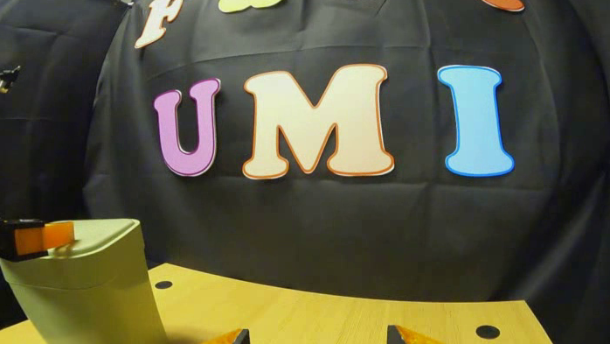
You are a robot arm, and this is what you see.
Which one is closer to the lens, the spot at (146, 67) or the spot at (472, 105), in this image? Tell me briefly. Closer: the spot at (472, 105)
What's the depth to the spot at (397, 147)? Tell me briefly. 62.1 cm.
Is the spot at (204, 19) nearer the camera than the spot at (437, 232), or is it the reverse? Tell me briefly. Closer: the spot at (437, 232)
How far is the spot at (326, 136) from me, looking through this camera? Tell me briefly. Its depth is about 67.6 cm.
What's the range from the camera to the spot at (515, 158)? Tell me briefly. 52.6 cm, roughly.
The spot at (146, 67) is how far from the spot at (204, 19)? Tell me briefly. Estimated: 28.0 cm.
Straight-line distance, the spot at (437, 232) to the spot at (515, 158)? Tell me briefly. Roughly 28.3 cm.
